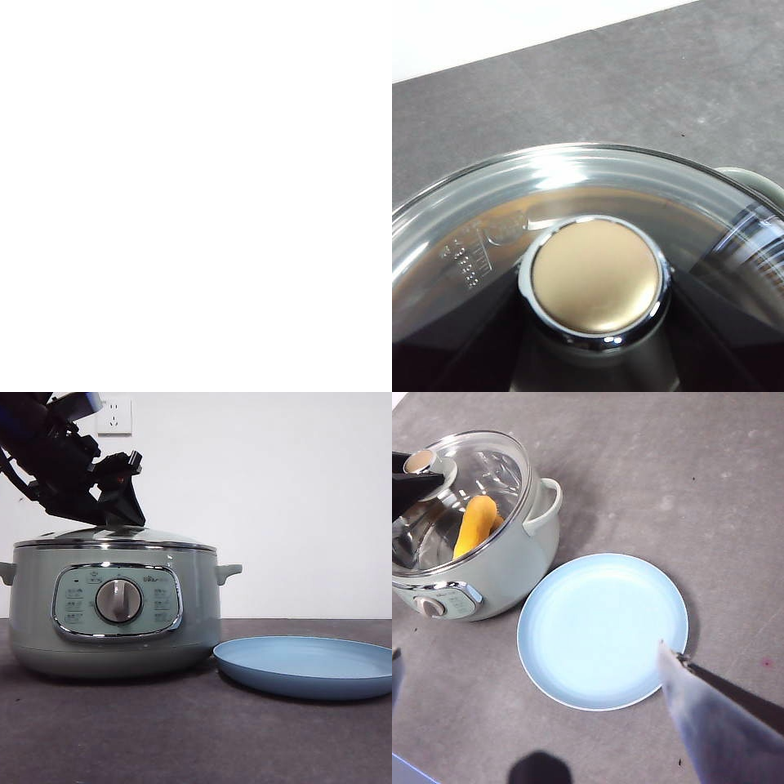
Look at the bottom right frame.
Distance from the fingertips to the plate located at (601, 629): 32.2 cm.
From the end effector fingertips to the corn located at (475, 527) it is 39.0 cm.
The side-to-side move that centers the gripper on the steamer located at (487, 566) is 5.2 cm left.
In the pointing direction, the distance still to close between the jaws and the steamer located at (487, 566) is 28.3 cm.
